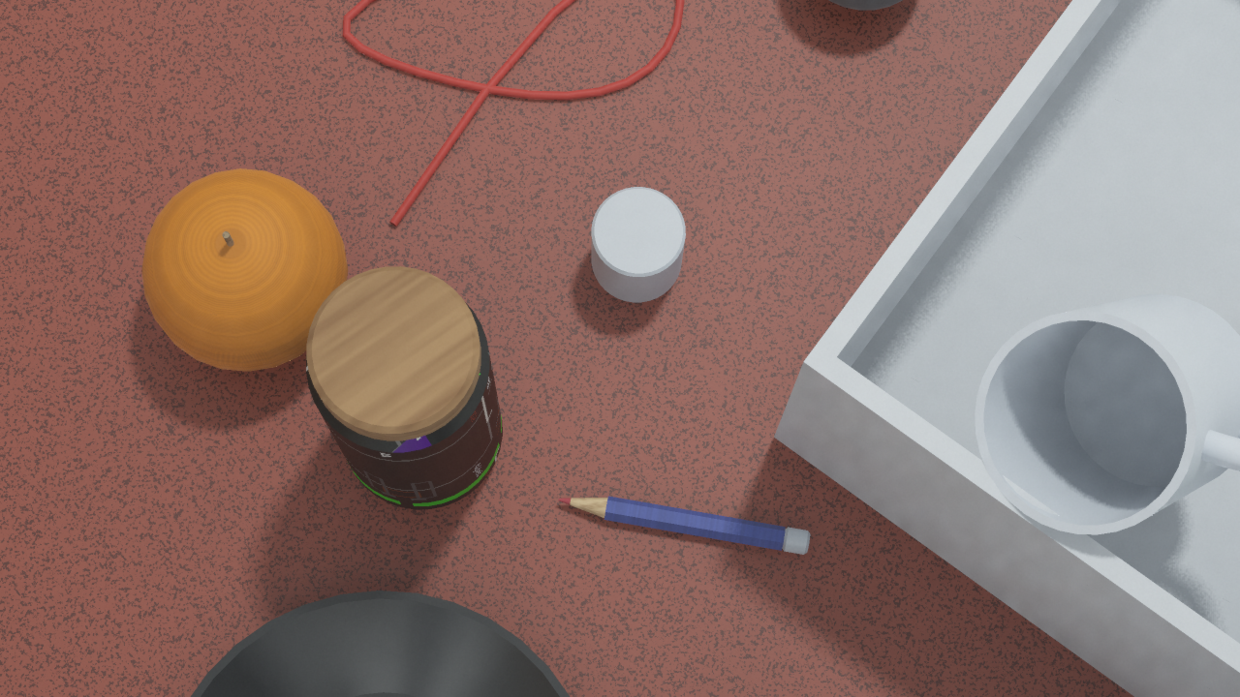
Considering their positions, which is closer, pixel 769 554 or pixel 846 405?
pixel 846 405

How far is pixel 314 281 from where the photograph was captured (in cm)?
78.5

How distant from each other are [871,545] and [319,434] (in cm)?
21.3

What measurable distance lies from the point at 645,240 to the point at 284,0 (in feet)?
0.608

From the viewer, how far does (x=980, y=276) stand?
0.844m

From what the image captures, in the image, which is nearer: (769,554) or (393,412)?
(393,412)

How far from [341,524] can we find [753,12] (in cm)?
26.1

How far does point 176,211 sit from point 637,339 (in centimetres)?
18.1

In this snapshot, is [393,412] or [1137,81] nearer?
[393,412]

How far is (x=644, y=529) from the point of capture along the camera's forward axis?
82.1cm

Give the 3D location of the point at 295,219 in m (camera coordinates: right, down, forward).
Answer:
(-0.117, -0.047, 0.784)

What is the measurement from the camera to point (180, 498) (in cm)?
82.2

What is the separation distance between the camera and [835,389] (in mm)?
717

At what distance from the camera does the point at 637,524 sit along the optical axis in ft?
2.677

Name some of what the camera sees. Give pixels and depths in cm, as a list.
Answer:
- cylinder [637, 244]: 80.9 cm

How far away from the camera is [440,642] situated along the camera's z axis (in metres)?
0.794

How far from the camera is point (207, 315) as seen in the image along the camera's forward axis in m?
0.776

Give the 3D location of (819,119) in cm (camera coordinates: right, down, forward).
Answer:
(7.9, -9.1, 86.2)
